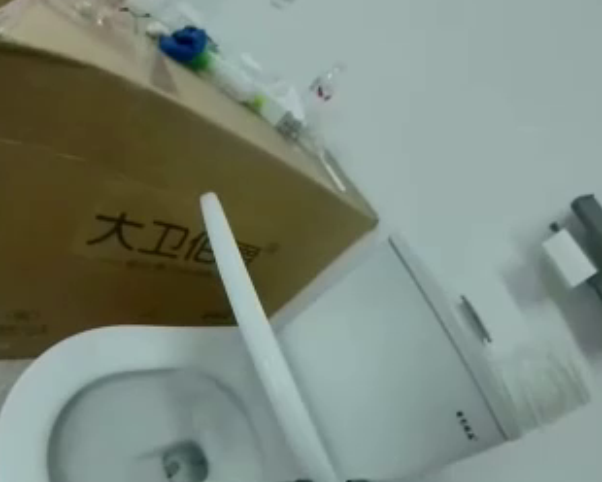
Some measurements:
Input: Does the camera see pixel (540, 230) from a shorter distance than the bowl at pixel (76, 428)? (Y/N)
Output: N
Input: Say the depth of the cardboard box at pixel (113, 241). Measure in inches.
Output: 18.2 in
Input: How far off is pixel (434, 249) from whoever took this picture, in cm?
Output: 66.9 cm
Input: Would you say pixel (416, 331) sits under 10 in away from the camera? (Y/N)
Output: N
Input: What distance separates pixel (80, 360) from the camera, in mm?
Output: 285 mm
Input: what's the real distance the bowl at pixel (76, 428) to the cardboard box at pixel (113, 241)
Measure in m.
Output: 0.296 m
